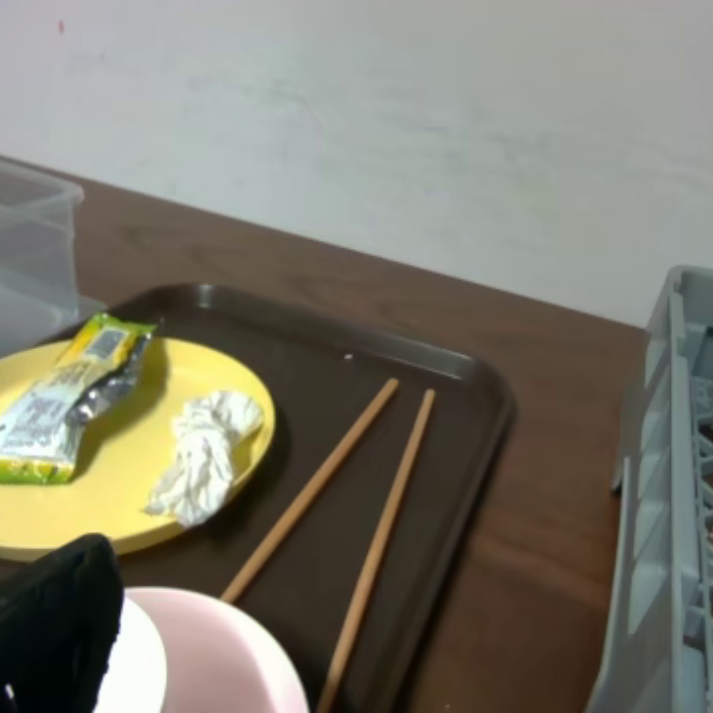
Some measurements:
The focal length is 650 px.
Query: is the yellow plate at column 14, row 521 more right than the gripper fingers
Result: Nope
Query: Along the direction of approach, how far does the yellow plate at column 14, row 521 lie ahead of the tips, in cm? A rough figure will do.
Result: Counting only the direction the gripper points, the yellow plate at column 14, row 521 is ahead of the jaw tips by 17 centimetres.
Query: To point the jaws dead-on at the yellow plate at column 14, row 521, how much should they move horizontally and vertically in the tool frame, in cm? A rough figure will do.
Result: The sideways and vertical offset from the gripper's axis to the yellow plate at column 14, row 521 is 20 centimetres to the left and 13 centimetres down.
